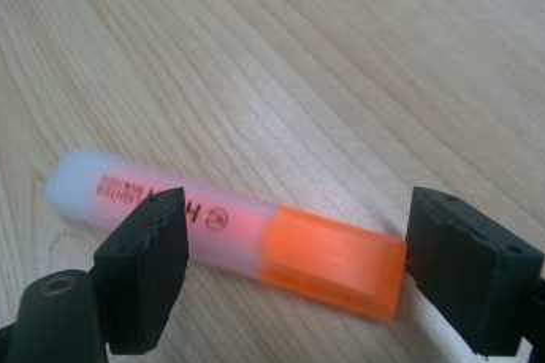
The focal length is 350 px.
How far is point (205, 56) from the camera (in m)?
0.152
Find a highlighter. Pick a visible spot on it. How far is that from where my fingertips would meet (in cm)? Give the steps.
Where the fingertips would meet: pixel (294, 210), depth: about 11.2 cm
Highlighter: pixel (330, 260), depth: about 10.0 cm
Forward = object depth - fingertip depth = 10.0 - 11.2 = -1.2 cm
Right of the fingertips: about 0.9 cm
Down from the fingertips: about 1.4 cm
Distance = sqrt(forward^2 + right^2 + down^2) = sqrt((-1.2)^2 + 0.9^2 + 1.4^2) = 2.1 cm
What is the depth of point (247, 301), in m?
0.110
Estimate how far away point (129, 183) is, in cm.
11.4
